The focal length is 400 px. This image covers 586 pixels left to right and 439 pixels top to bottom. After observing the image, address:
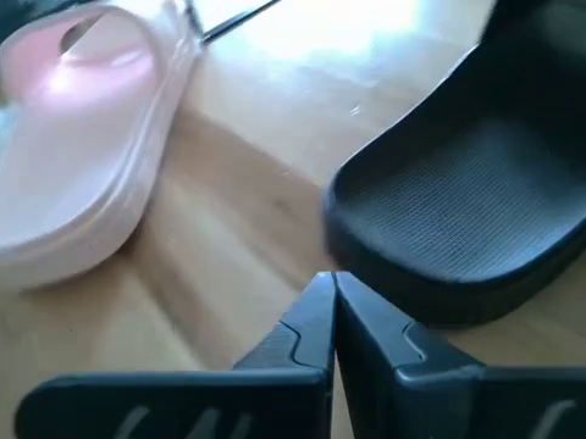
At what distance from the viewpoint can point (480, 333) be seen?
129mm

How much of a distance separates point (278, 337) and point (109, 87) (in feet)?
0.78

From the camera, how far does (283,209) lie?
0.591ft

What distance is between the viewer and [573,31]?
18.2 cm

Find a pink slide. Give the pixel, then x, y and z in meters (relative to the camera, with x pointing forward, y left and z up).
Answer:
(84, 145), at (0.211, 0.111, 0.039)

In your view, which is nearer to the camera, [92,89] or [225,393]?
[225,393]

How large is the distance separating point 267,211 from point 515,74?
12.4 cm

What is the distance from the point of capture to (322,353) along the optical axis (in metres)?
0.06

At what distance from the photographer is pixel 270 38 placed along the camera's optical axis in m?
0.29

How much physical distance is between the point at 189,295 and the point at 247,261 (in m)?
0.03

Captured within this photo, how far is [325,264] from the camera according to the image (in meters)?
0.16

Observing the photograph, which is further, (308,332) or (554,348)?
(554,348)

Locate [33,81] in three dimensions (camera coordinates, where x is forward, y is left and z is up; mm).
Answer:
(248, 163, 87)

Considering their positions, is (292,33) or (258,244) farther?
(292,33)

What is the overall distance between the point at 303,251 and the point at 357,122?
0.08 meters

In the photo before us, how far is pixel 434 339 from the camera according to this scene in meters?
0.07

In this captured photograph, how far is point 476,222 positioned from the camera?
0.13m

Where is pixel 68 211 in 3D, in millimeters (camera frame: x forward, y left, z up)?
(174, 99, 3)

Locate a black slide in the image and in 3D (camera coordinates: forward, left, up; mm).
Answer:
(513, 209), at (127, -71, 3)
